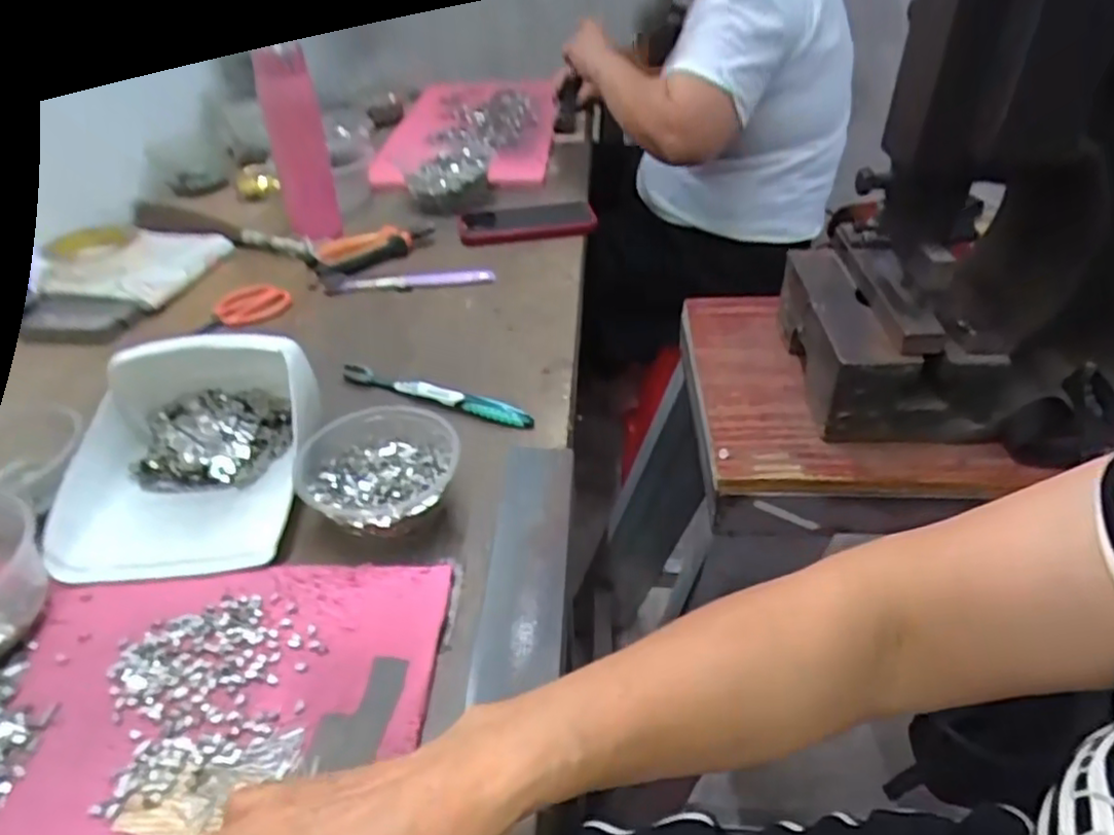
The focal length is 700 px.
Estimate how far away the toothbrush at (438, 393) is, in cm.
59.4
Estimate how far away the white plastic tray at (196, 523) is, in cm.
48.9
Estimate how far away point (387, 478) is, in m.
0.46
